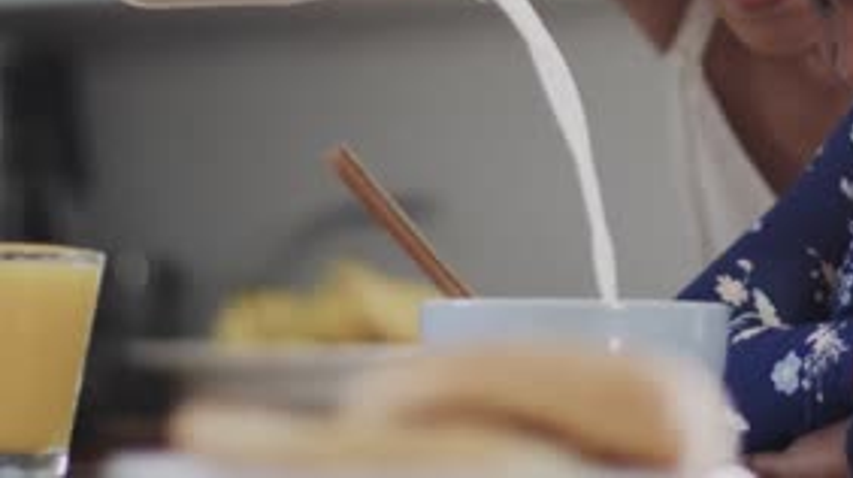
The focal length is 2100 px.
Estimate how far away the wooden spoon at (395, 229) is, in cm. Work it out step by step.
Opposite edges: (333, 151), (464, 297)
Actual span across the view: about 9.7 cm
Span in pixels = sqrt((464 - 333)^2 + (297 - 151)^2) = 196 px
Distance = focal length * actual span / span in pixels = 2100 * 9.7 / 196 = 103.9 cm
